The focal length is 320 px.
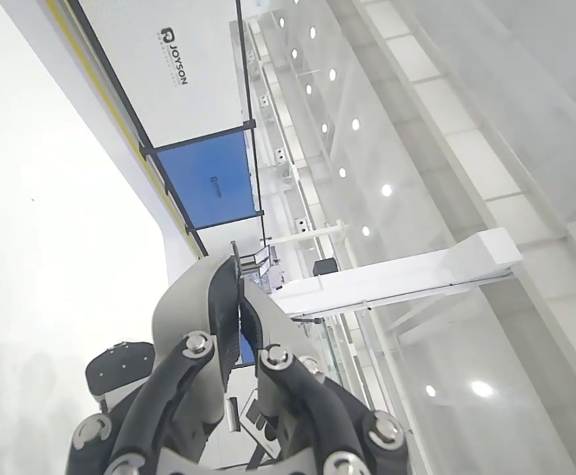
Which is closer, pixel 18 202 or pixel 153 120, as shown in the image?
pixel 18 202

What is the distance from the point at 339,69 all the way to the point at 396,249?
10.151 feet

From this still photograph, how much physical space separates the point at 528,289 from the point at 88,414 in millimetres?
3661

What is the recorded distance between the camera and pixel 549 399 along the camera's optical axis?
2981mm

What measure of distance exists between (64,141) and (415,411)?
557.3 cm

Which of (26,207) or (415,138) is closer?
(26,207)

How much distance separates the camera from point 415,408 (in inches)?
181.85

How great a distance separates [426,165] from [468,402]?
9.785ft

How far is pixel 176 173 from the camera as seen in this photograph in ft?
9.211

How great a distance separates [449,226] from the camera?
13.243ft

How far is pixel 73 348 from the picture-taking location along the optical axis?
29.0cm

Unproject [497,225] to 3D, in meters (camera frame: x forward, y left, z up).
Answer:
(3.319, -2.012, 0.093)

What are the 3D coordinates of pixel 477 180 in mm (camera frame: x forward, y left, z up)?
(3543, -1918, 563)

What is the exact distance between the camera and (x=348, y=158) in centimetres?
552.5

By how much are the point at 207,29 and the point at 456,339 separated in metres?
4.186

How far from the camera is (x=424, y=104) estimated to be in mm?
3943

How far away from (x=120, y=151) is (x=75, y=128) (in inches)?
77.23

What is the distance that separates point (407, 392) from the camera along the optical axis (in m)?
4.802

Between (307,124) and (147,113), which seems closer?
(147,113)

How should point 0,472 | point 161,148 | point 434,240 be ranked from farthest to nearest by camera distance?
point 434,240
point 161,148
point 0,472

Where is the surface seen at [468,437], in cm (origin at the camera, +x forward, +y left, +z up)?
(374.9, -221.8, -245.7)

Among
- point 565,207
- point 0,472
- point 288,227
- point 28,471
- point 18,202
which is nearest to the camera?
point 0,472

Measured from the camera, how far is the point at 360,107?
16.895 ft
